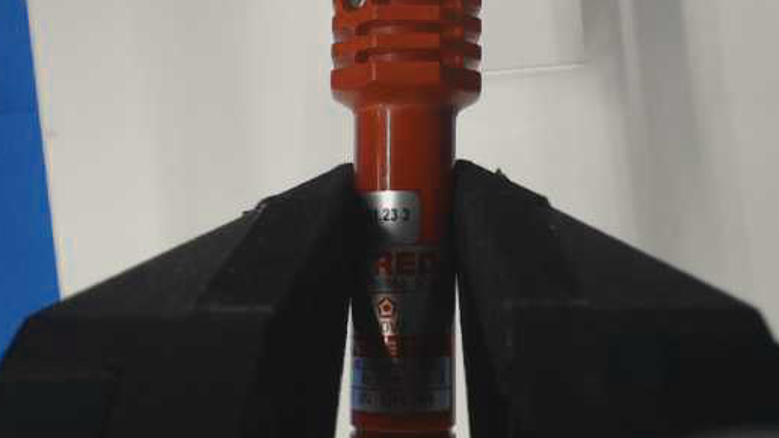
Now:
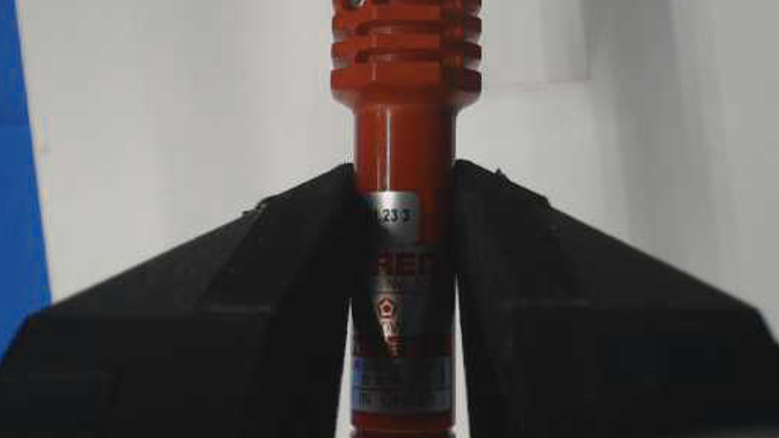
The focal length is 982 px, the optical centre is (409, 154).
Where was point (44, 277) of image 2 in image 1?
[53, 265]
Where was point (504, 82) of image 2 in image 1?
[503, 69]
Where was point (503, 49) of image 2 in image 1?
[503, 35]
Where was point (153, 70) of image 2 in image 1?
[159, 59]
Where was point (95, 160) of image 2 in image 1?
[102, 148]
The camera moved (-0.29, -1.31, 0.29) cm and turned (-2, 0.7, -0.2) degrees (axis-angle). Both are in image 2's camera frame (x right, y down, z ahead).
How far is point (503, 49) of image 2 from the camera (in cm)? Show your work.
Same point in image 1: (503, 35)
Lens distortion: small
Corrected for the turn = (503, 35) rotated by (2, -0.7, 0.2) degrees = (492, 1)
Parallax in y = 1 − 49 = -48 px
Pixels from centre = 1 − 154 = -153 px
Depth = (focal length × move down − pixels from centre × move ahead) / parallax = (982 × (-1.31) − (-153) × 0.29) / (-48) = (-1286.42 − (-44.37)) / (-48) = -1242.05 / (-48) = 25.9 cm
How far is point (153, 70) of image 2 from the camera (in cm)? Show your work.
Same point in image 1: (159, 59)
Lens distortion: small
Corrected for the turn = (159, 59) rotated by (2, -0.7, 0.2) degrees = (146, 23)
Parallax in y = 23 − 70 = -47 px
Pixels from centre = 23 − 154 = -131 px
Depth = (focal length × move down − pixels from centre × move ahead) / parallax = (982 × (-1.31) − (-131) × 0.29) / (-47) = (-1286.42 − (-37.99)) / (-47) = -1248.43 / (-47) = 26.6 cm
